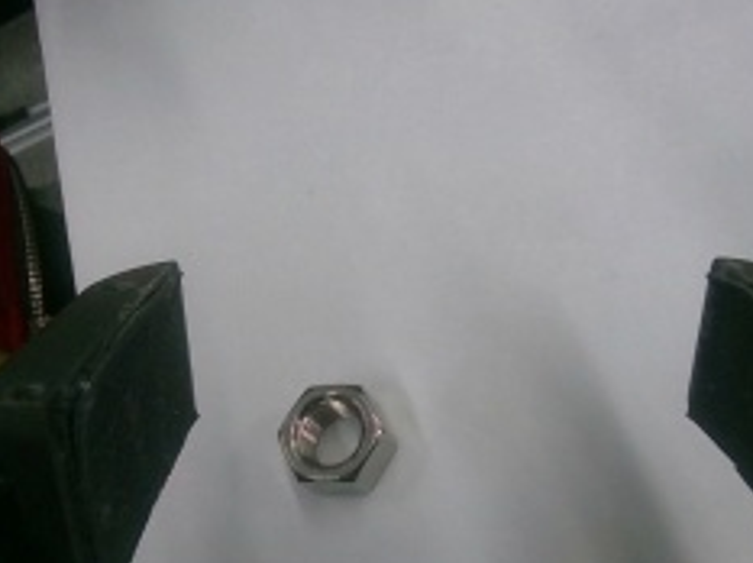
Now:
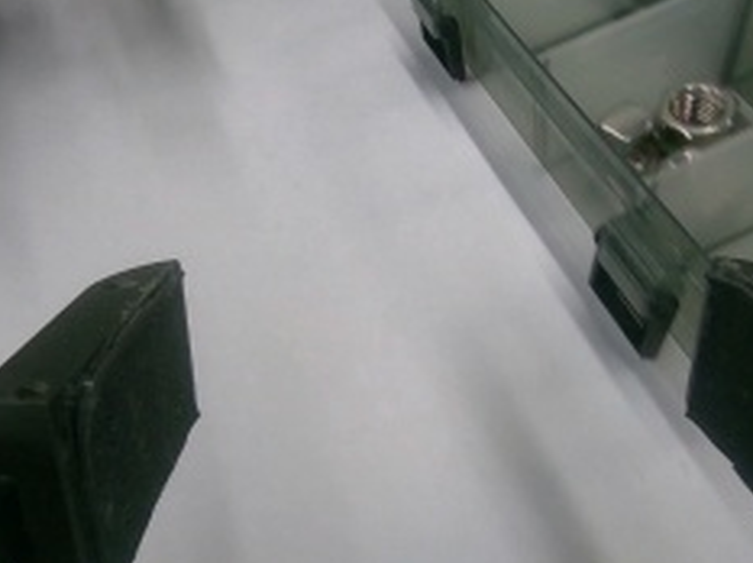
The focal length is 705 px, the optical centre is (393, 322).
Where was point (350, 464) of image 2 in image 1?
[601, 316]
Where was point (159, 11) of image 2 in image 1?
out of view
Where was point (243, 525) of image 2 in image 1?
[474, 382]
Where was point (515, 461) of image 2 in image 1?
out of view
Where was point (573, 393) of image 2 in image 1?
out of view
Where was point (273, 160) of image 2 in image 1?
out of view
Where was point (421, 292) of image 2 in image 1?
[672, 123]
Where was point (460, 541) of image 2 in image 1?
hidden
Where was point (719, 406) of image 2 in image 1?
on the gripper
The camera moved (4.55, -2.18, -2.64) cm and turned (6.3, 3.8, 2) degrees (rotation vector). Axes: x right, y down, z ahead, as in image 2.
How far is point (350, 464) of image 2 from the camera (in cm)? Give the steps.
Same point in image 1: (601, 316)
Lens distortion: small
Corrected for the turn = (601, 316) rotated by (-6.3, -3.8, -2) degrees = (553, 387)
Disparity in x = 553 - 350 = 203 px
Pixels from centre = 553 - 393 = 160 px
Depth = (focal length * move right - pixels from centre * move ahead) / disparity = (705 * 4.55 - 160 * (-2.64)) / 203 = (3207.75 - (-422.4)) / 203 = 3630.15 / 203 = 17.9 cm
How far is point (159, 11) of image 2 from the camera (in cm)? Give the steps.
Same point in image 1: out of view, so can't triangulate
Estimated depth: about 29.8 cm
